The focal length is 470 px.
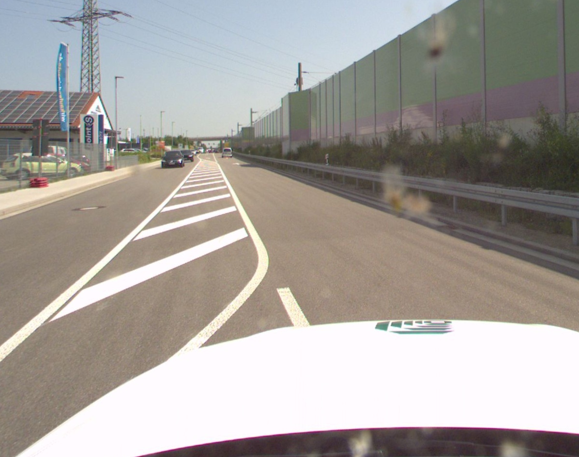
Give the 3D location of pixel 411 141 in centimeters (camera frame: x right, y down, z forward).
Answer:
(495, -338, 1830)

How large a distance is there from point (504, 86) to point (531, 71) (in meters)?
1.36

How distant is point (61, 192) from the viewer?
21.8 meters

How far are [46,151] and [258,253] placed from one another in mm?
19560

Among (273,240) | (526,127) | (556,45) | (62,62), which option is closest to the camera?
(273,240)

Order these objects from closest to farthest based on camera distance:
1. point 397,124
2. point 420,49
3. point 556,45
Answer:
1. point 556,45
2. point 420,49
3. point 397,124

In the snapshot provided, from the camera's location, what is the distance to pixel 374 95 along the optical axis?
81.4ft

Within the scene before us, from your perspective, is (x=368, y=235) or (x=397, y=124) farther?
(x=397, y=124)

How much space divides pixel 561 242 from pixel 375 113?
19202 mm

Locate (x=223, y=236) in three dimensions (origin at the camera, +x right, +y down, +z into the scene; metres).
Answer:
(-1.06, 0.10, 9.04)

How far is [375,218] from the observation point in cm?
1040

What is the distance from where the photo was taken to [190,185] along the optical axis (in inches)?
887

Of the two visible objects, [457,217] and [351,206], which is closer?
[457,217]

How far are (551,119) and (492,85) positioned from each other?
3.02 metres

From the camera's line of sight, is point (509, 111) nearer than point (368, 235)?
No

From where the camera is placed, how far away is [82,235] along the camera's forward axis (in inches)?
410

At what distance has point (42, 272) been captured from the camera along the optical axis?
24.6 ft

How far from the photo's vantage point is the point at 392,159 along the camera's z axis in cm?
1790

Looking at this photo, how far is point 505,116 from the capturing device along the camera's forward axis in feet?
42.6

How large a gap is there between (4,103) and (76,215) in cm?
5472

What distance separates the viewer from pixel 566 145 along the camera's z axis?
8966mm

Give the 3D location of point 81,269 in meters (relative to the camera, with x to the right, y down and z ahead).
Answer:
(-2.68, 0.47, 7.50)

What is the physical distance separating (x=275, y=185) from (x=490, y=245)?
14.3 metres
